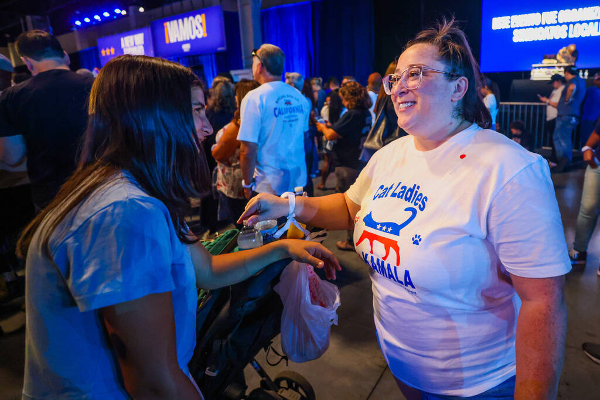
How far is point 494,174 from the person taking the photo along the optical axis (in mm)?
1031

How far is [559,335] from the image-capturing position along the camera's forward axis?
3.21 feet

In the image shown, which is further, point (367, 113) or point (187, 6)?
point (187, 6)

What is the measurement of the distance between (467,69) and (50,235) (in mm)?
1213

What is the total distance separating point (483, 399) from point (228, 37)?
13.7 m

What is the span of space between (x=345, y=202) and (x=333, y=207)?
56 mm

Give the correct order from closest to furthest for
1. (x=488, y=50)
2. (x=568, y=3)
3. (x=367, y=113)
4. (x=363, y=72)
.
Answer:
(x=367, y=113) < (x=568, y=3) < (x=488, y=50) < (x=363, y=72)

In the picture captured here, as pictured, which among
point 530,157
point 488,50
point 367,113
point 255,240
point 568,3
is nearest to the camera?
point 530,157

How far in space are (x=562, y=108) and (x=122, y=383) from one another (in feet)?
27.3

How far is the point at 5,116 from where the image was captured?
2617 millimetres

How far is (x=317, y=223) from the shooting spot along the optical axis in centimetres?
171

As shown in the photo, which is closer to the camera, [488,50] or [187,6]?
[488,50]

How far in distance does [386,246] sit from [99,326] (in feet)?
2.62

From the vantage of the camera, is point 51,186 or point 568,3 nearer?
point 51,186

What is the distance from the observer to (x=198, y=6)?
505 inches

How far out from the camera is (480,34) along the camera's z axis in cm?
1044

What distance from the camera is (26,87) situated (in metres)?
2.58

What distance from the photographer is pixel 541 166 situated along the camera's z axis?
3.38 feet

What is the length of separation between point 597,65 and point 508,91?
2.20 metres

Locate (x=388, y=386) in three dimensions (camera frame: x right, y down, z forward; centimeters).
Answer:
(52, 109, 230)

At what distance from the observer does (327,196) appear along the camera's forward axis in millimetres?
1743

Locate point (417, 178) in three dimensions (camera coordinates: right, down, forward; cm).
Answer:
(36, -7, 121)

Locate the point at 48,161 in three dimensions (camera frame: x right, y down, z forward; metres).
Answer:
(-1.72, -0.26, 2.69)
